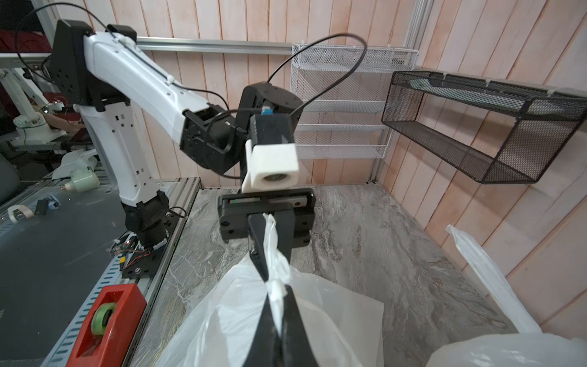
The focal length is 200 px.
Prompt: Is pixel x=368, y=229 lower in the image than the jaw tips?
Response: No.

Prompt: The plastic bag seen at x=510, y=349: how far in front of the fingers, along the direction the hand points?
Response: The plastic bag seen at x=510, y=349: 0.063m.

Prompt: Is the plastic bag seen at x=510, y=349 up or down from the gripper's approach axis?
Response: Move down.

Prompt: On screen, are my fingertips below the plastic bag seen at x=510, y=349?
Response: No.

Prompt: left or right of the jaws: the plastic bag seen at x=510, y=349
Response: I'd say right.

